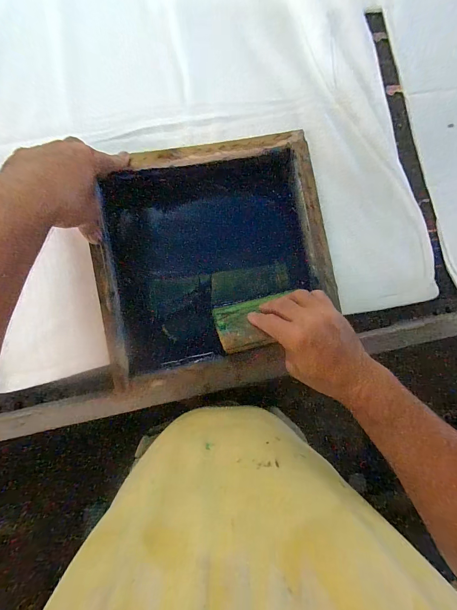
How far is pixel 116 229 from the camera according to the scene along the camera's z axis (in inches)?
16.23

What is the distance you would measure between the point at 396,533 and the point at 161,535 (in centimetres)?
19.9

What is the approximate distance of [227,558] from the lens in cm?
21.2

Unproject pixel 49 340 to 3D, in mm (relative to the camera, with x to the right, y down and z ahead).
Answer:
(-266, 53, 439)

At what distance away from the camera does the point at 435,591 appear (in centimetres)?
20.1

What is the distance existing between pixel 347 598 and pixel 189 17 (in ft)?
2.397

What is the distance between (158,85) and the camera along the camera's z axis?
48.3cm

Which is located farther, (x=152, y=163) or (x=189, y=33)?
(x=189, y=33)

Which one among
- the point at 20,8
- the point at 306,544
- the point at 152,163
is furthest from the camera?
the point at 20,8

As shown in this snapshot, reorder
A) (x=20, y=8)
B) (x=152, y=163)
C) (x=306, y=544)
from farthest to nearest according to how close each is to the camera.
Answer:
(x=20, y=8)
(x=152, y=163)
(x=306, y=544)

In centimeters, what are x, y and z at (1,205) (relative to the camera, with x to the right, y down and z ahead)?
(-18.7, -8.2, 24.3)

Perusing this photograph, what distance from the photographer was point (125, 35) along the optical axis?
47.7cm

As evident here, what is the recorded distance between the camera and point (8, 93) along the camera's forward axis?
0.465 meters

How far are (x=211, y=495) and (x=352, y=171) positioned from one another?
1.671 feet

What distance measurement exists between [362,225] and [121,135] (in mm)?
420

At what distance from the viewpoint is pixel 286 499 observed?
261 mm

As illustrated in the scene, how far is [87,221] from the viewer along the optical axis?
1.262 ft

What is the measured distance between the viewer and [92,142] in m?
0.460

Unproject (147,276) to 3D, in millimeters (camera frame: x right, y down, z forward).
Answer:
(-121, -43, 442)

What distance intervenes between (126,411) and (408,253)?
0.529 metres

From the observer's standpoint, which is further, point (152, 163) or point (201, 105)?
point (201, 105)

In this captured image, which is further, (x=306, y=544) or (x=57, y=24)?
(x=57, y=24)

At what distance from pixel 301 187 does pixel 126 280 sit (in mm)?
292
